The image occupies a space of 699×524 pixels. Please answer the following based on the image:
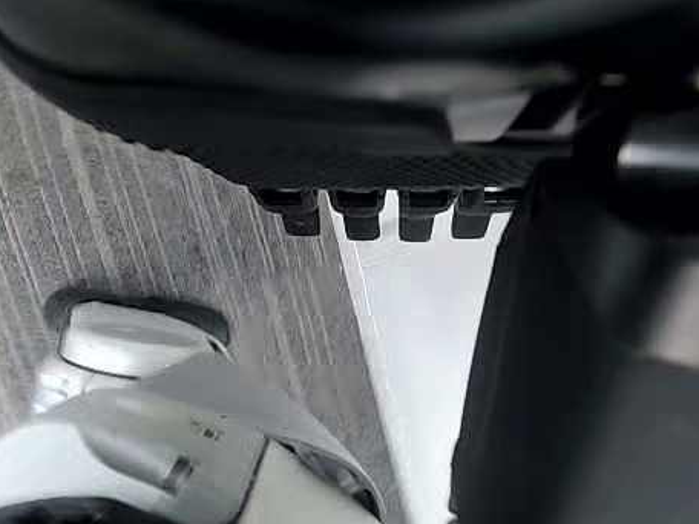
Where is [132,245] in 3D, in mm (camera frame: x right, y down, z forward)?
(-259, -17, 578)

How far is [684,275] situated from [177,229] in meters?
0.600

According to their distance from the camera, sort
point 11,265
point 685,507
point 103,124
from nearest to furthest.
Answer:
point 685,507 → point 103,124 → point 11,265

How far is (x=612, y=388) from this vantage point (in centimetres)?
4.2

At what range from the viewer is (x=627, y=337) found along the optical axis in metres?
0.041

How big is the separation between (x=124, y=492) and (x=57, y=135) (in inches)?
23.61

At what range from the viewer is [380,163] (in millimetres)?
73

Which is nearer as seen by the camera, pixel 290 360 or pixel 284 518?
pixel 284 518

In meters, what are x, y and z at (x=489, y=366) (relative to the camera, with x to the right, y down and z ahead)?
(0.019, 0.014, 0.059)

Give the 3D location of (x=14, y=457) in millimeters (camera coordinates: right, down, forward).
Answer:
(-61, 36, 84)

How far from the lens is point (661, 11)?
4.3 centimetres

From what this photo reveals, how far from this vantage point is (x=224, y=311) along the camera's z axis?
0.591 m

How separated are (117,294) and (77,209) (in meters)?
0.107

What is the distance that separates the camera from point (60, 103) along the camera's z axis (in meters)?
0.068

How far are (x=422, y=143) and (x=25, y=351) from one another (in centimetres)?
63.2

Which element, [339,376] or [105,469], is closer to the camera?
[105,469]

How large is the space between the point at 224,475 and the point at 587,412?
6.7 cm

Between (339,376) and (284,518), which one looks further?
(339,376)

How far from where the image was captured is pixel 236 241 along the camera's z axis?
597 millimetres

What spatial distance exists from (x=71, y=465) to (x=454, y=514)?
0.067 m

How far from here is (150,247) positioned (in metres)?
0.581

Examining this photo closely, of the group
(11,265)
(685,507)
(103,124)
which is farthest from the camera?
(11,265)

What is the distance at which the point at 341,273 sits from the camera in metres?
0.617
